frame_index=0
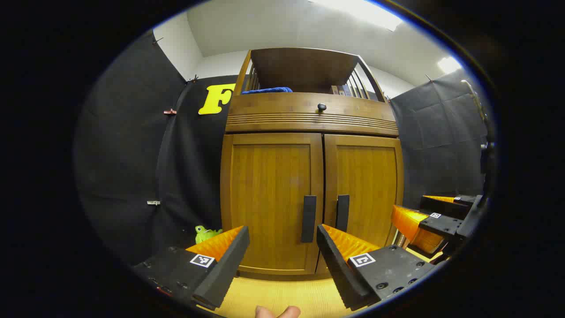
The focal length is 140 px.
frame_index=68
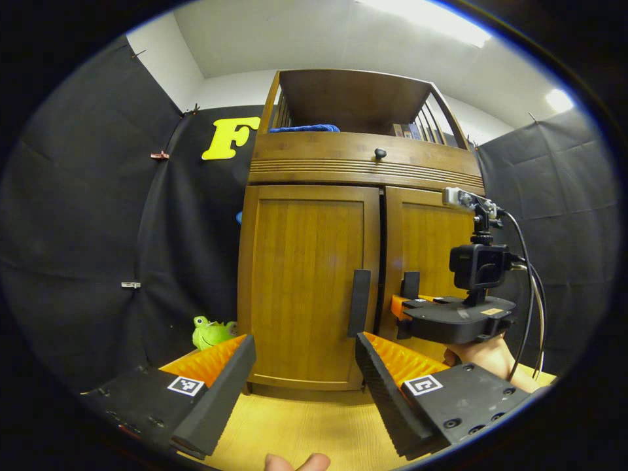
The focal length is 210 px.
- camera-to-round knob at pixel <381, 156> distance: 40.8cm
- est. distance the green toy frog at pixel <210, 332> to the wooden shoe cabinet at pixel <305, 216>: 45.3cm
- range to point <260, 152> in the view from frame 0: 38.1cm
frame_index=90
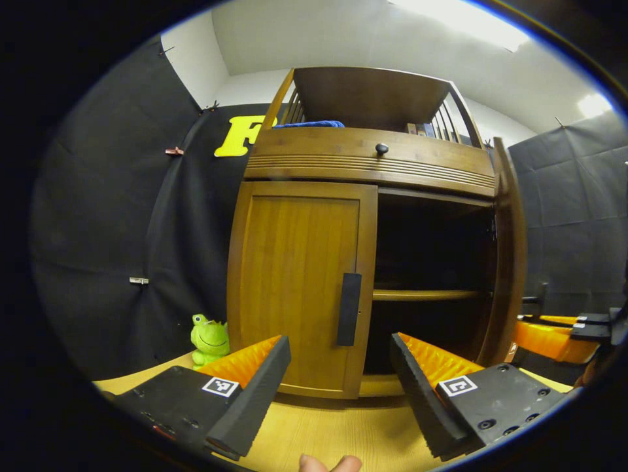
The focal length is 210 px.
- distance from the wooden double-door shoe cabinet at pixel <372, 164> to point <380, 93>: 52.3cm
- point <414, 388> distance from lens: 7.0cm
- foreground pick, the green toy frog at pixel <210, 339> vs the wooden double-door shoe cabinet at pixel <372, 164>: The wooden double-door shoe cabinet
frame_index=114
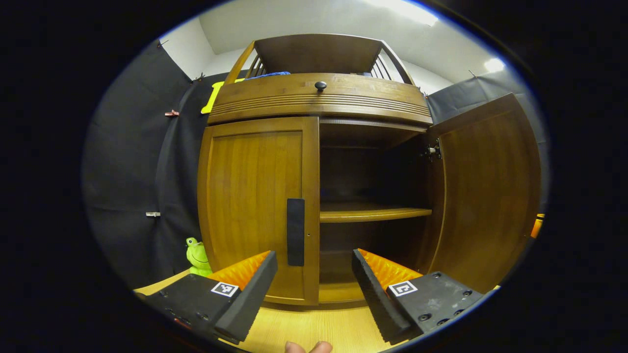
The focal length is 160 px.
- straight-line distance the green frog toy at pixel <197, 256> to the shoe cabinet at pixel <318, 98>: 65.8cm
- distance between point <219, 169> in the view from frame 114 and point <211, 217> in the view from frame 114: 12.9cm
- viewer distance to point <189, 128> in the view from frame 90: 91.6cm
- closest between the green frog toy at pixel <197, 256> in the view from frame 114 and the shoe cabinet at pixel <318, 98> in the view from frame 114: The shoe cabinet
